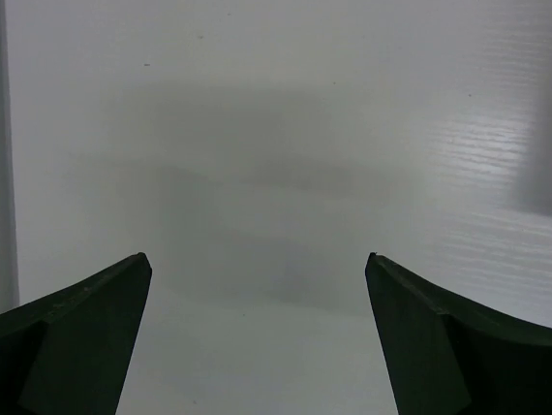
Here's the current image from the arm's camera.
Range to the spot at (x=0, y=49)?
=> 29.2 centimeters
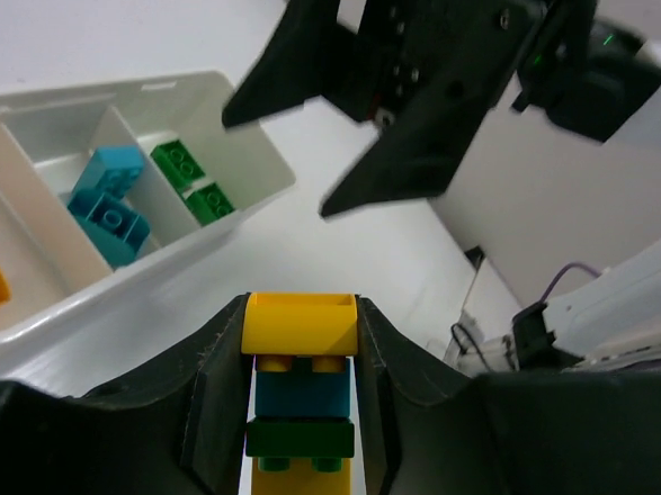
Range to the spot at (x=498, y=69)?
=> 19.3 centimeters
